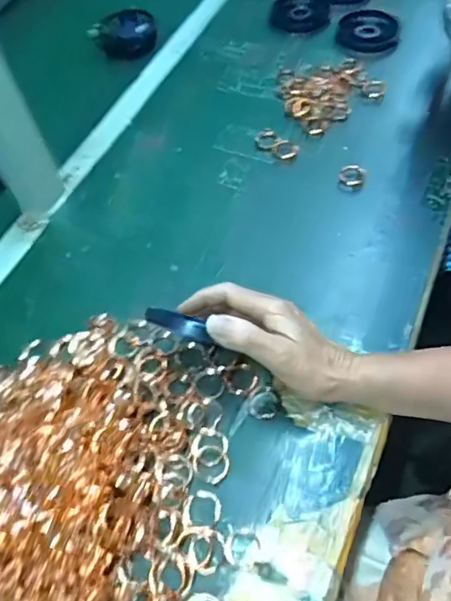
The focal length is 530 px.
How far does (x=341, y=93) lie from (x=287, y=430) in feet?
1.395

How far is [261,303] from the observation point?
1.380ft

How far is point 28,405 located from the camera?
0.442 metres

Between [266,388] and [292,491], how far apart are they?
0.084 m

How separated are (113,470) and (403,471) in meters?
0.667

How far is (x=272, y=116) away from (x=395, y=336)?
1.033ft

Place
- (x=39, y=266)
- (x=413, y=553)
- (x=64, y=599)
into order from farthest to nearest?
(x=39, y=266)
(x=413, y=553)
(x=64, y=599)

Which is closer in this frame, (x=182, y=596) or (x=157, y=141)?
(x=182, y=596)

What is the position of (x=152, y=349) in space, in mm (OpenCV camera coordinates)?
(-65, 44, 475)

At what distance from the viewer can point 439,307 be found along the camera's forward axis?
0.709m

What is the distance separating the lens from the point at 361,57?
2.229 feet

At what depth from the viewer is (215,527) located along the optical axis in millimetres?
402

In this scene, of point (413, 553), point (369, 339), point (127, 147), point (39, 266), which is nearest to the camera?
point (413, 553)

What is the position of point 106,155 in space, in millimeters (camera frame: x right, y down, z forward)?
(-143, -174, 622)

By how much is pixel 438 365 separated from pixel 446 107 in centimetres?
44.7

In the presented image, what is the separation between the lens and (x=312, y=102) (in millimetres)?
627

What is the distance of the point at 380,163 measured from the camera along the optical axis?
1.918ft

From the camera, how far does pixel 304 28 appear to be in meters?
0.726

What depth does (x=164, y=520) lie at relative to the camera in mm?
405

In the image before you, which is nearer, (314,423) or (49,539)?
(49,539)

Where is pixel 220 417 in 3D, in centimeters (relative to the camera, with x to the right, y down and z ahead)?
(-0.4, 9.8, 44.7)

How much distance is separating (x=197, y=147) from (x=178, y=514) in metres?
0.408

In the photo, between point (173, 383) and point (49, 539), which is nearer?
point (49, 539)
